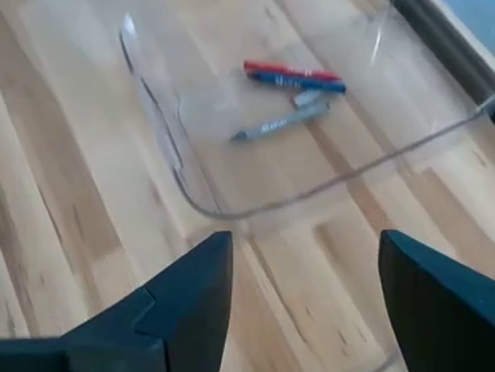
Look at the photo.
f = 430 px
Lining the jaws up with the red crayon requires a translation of 1.5 cm left and 1.0 cm up.
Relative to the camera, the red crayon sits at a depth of 38.8 cm.
